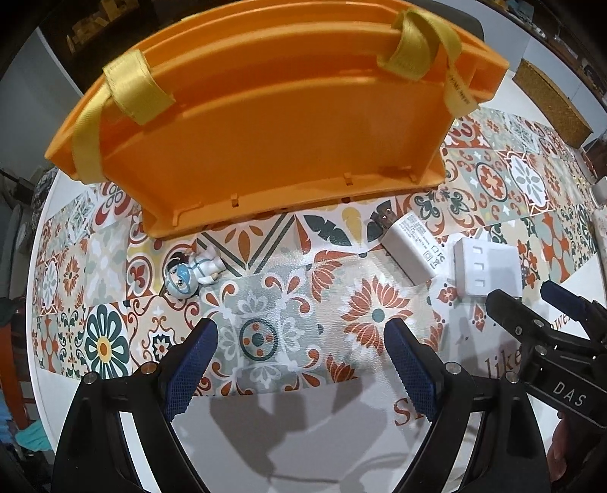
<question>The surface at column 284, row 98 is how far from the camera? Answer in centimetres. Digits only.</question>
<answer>9.1</answer>
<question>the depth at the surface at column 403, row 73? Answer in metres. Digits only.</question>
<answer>0.071</answer>
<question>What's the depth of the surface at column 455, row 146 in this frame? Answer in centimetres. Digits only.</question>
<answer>20.7</answer>
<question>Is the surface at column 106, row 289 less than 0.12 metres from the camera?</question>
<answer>no</answer>
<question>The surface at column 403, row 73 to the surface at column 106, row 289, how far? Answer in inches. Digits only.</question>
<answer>12.2</answer>
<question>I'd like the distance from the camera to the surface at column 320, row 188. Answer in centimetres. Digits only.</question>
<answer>18.1</answer>
